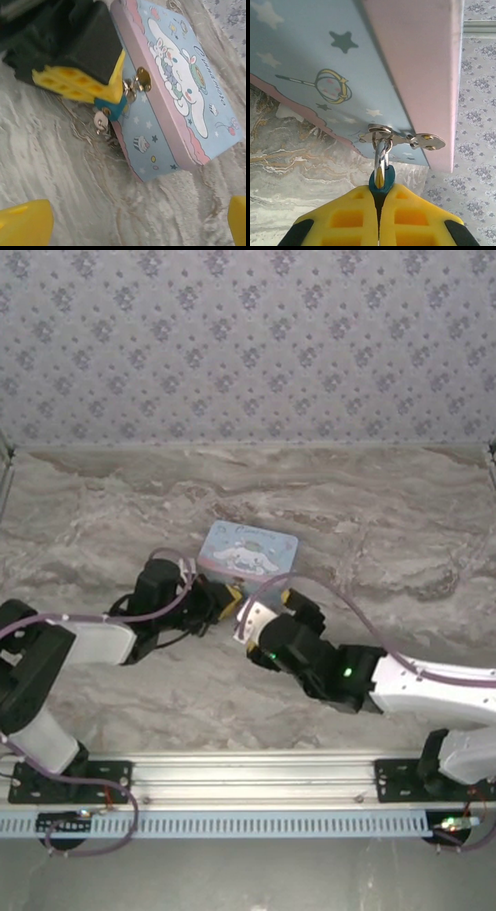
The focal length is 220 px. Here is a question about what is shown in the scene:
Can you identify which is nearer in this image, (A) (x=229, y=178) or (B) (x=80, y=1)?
(B) (x=80, y=1)

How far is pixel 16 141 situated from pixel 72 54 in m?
0.120

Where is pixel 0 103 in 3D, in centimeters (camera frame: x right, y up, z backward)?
(-11.1, 1.8, -20.9)

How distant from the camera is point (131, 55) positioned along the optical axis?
0.655ft

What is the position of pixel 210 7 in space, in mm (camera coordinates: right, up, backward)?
(209, 274, -514)

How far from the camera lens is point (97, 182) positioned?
0.226 metres

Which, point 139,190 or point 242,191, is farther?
point 242,191

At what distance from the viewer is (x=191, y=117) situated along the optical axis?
0.196 metres

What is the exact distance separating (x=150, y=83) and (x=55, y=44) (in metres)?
0.094

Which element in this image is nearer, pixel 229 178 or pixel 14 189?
pixel 14 189

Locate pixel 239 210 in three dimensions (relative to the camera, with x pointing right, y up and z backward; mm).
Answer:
(45, -34, -82)

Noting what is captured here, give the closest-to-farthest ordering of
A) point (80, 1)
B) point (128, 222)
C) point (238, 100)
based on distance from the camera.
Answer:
point (80, 1), point (128, 222), point (238, 100)

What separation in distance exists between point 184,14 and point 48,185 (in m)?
0.404

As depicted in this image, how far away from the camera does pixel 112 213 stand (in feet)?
0.727

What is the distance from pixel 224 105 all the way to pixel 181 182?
110 mm

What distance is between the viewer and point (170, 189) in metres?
0.268

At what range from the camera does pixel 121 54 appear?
0.521 feet

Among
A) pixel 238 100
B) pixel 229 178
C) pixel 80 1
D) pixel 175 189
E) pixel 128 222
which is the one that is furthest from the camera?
pixel 238 100

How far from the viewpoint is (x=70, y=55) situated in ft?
0.390

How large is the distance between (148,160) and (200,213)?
13.2 cm

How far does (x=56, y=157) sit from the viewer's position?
0.707ft

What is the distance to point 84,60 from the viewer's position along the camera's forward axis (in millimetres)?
126

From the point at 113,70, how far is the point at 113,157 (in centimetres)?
12.0
